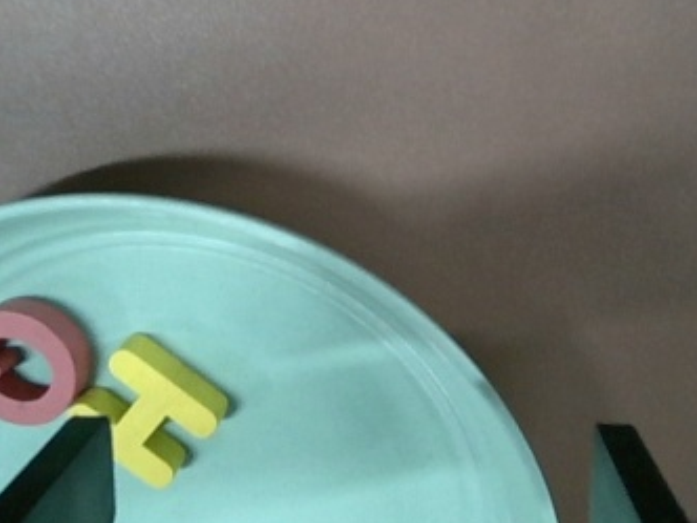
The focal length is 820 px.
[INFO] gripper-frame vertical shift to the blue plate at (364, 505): 0.03 m down
